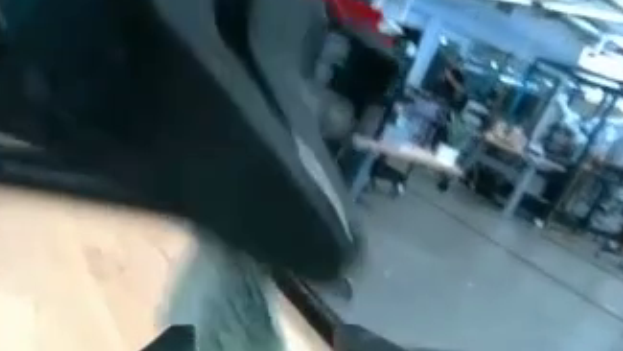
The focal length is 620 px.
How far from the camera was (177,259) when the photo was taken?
0.592m

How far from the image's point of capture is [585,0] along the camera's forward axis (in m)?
5.269

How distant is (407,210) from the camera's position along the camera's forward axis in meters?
5.130

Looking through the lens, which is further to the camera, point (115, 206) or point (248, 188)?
point (115, 206)

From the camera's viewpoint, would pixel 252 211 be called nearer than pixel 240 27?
Yes

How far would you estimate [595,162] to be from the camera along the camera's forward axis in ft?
18.041

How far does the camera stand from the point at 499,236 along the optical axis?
5.278 metres

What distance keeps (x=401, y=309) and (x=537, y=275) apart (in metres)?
2.065

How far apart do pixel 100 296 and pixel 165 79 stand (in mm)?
395

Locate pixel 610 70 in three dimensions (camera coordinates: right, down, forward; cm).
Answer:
(227.2, -79.2, 538.6)

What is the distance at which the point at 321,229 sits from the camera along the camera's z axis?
10.9cm

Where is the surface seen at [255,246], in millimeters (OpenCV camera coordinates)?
(-10, 13, 112)

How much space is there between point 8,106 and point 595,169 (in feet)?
19.198

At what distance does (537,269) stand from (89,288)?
4.771 metres

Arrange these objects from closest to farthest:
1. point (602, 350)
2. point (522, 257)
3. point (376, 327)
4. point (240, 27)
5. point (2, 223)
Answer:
point (240, 27) < point (2, 223) < point (376, 327) < point (602, 350) < point (522, 257)

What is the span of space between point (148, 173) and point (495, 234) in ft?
17.785

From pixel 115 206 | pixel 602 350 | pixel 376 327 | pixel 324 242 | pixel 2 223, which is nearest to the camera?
pixel 324 242

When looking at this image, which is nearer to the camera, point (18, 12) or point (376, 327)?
point (18, 12)

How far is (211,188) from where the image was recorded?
0.372 ft

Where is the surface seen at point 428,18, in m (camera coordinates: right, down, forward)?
(0.902, -1.254, 5.413)

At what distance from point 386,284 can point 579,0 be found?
10.435 ft

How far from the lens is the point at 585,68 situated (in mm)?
5407

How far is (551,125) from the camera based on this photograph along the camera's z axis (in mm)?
5516
